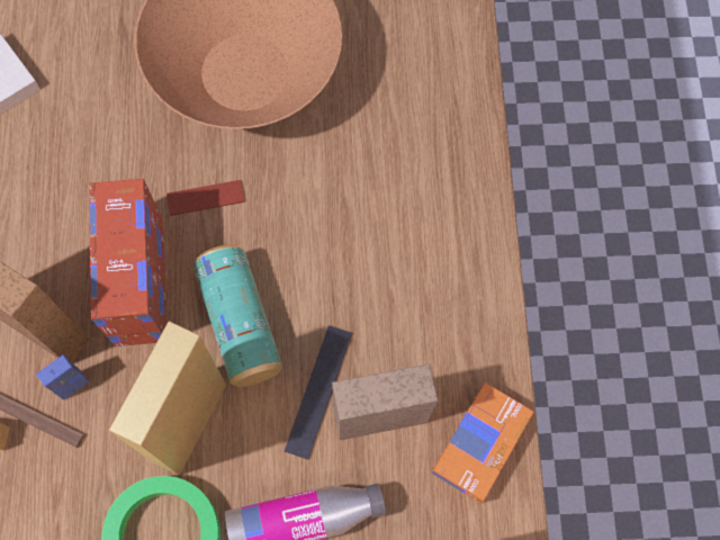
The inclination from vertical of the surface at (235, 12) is 41 degrees.
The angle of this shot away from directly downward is 19 degrees.
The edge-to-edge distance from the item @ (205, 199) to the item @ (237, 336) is 0.061 meters.
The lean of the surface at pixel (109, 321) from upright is 2 degrees.
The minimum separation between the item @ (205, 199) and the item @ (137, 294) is 0.008 meters.
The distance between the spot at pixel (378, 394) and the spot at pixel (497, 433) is 0.150 meters.
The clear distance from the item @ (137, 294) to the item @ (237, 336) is 0.033 meters.
